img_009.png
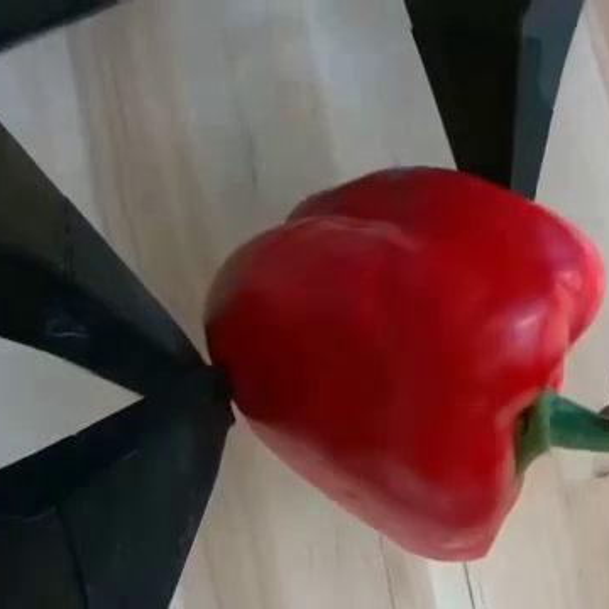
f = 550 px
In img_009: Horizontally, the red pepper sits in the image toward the right.
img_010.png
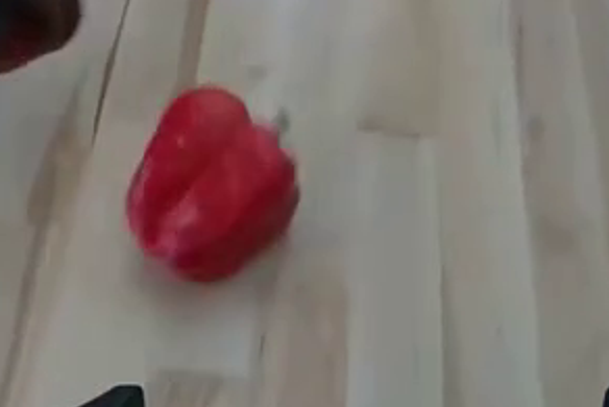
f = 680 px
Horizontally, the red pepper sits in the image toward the left.
